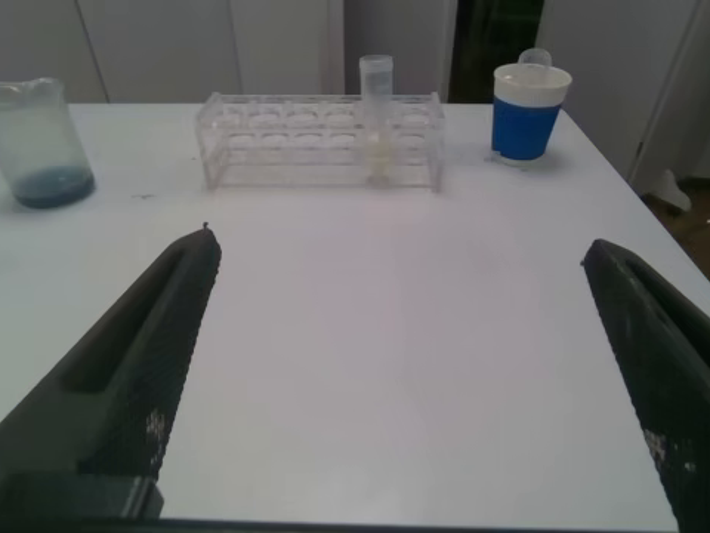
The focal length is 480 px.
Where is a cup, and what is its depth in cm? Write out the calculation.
Location: (531, 83)
Endpoints: (501, 161), (542, 51)
Size in the image = √((542 − 501)² + (161 − 51)²) = 117 px
True size ≈ 11.9 cm
Distance from the camera = focal length × true size / size in the image = 480 × 11.9 / 117 = 48.8 cm
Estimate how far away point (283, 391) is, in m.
0.301
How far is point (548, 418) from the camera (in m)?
0.284
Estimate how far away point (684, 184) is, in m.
1.819
